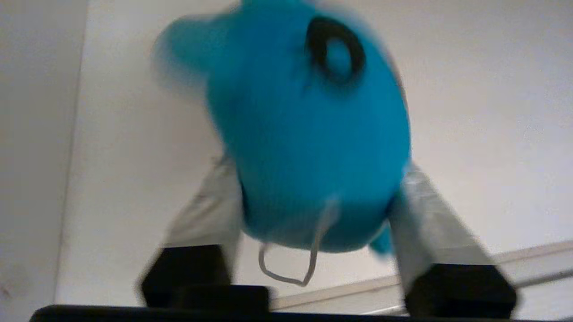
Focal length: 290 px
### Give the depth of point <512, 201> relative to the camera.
I'd say 12.1 in.

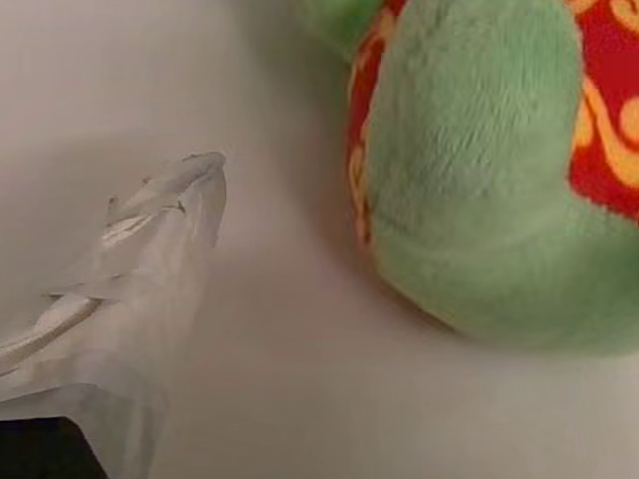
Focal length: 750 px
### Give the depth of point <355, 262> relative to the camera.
I'd say 6.9 in.

